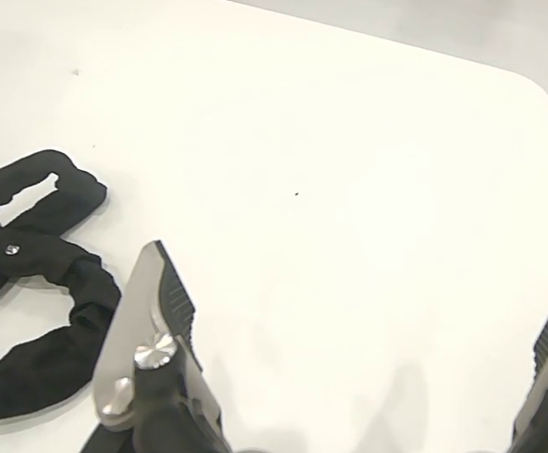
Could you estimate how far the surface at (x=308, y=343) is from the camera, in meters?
Somewhere near 0.261 meters.
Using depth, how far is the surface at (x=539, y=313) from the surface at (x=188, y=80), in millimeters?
My estimate is 371 millimeters.
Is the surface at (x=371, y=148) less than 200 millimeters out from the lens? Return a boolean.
False
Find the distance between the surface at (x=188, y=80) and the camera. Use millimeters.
It's 412 millimeters away.
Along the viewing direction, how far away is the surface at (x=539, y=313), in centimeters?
Looks like 25.9 centimeters.
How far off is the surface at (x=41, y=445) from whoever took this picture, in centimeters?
Roughly 23.7 centimeters from the viewpoint.
